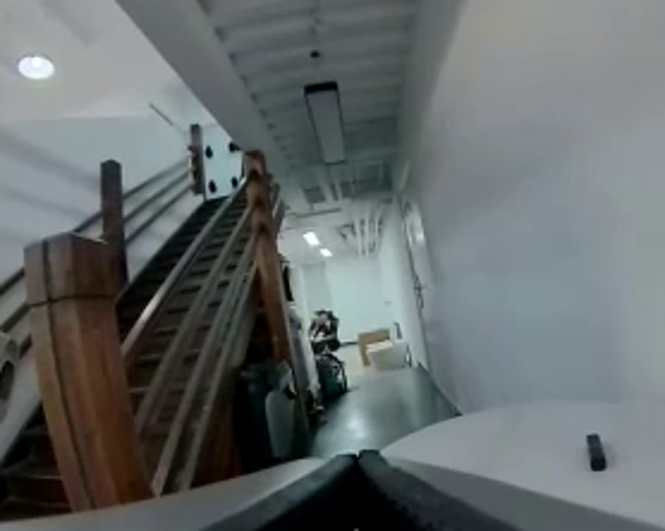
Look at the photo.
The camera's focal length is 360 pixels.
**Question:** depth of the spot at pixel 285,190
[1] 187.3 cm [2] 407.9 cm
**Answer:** 2

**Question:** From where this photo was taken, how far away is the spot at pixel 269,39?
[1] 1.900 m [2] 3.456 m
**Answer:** 1

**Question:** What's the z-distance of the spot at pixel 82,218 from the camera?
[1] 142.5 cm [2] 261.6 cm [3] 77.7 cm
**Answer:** 2

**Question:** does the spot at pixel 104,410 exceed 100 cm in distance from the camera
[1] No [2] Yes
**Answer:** 1

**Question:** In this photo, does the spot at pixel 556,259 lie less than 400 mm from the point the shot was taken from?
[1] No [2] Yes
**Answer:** 1

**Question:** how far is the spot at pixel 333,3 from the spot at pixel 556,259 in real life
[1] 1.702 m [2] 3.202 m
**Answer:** 1

